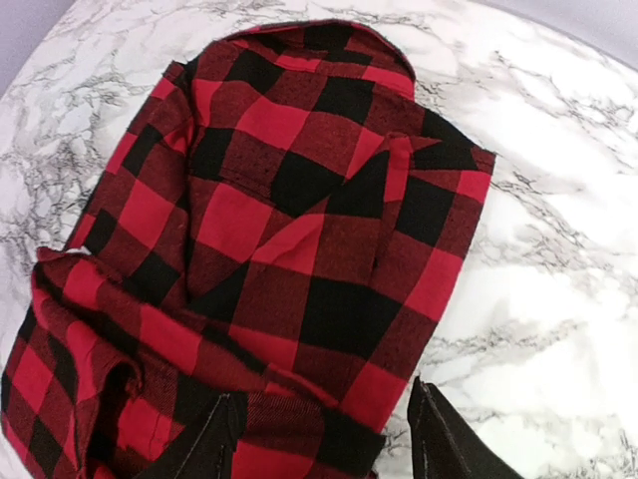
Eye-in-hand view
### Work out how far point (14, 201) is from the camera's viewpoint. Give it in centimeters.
Its depth is about 28cm.

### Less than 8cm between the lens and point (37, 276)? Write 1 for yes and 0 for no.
0

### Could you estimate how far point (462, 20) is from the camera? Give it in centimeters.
25cm or so.

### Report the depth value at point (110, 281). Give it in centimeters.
I'd estimate 18cm.

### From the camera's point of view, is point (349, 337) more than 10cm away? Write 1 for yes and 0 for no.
1

